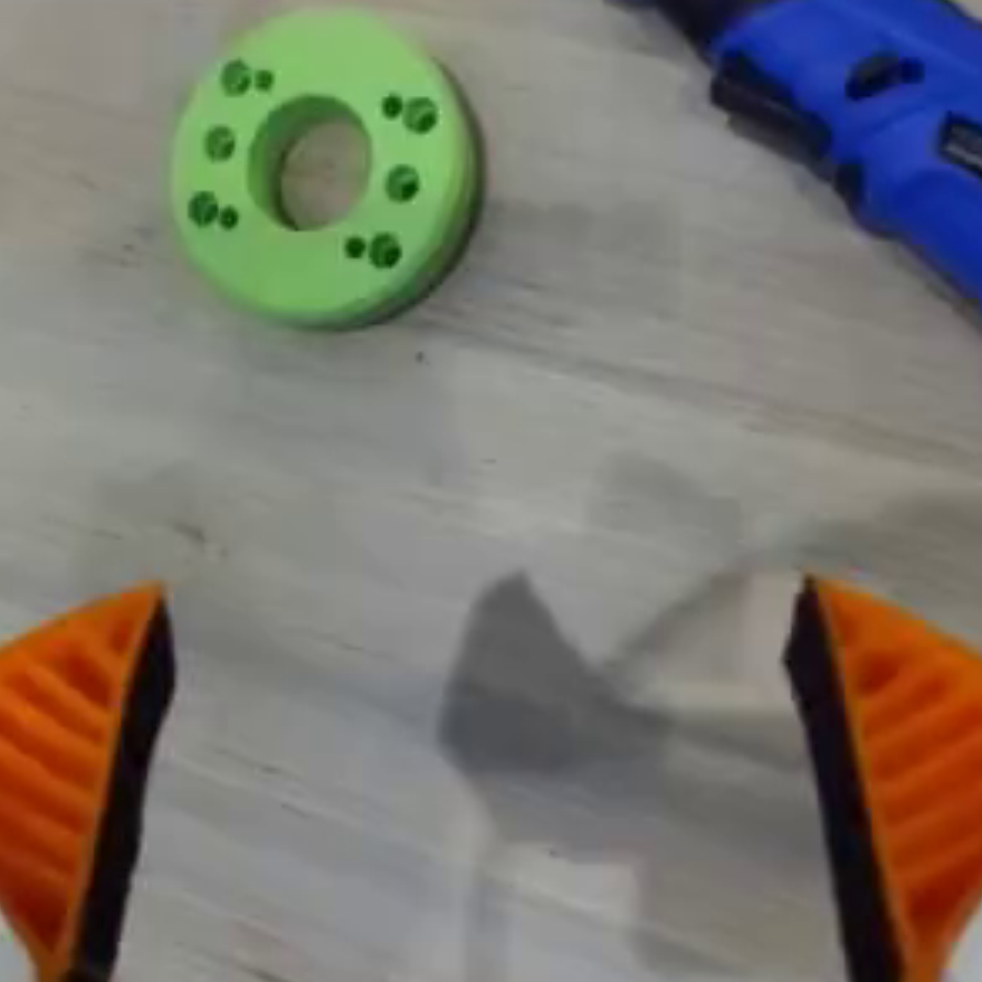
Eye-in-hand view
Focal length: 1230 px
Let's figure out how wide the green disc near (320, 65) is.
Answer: about 8.6 centimetres
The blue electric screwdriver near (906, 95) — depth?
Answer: about 28.7 centimetres
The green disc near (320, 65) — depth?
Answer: about 34.5 centimetres
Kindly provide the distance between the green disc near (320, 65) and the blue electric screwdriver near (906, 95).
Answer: about 15.8 centimetres
